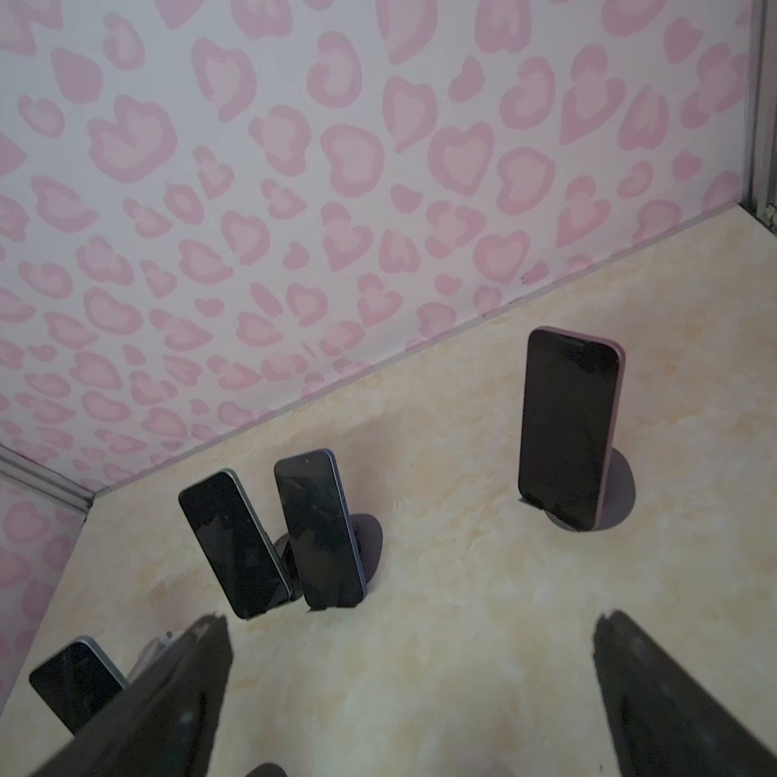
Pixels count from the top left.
Would the round grey phone stand at pixel (621, 484) remain out ahead of the end effector after it moves 30 centimeters forward?
no
sideways move needed to align with the round grey phone stand at pixel (621, 484)?
19.4 centimeters right
